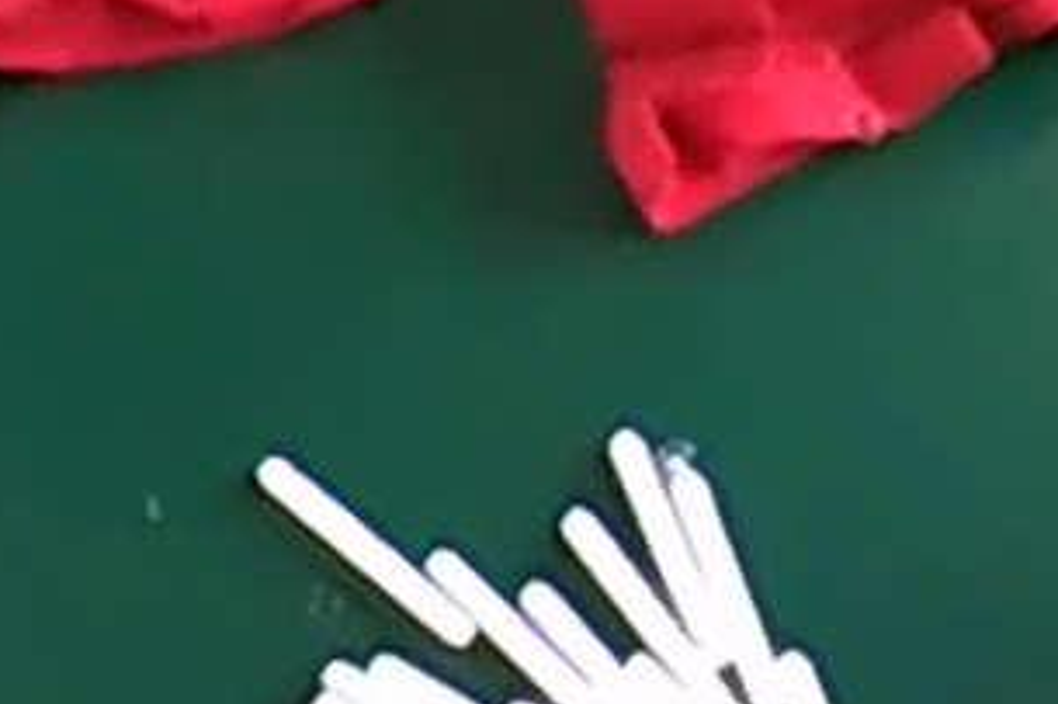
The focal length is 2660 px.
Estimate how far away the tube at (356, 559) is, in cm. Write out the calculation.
Edge pixels: (258, 461), (472, 644)
Actual span ≈ 5.5 cm
Span in pixels = √((472 - 258)² + (644 - 461)²) = 282 px
Depth = focal length × actual span / span in pixels = 2660 × 5.5 / 282 = 51.9 cm
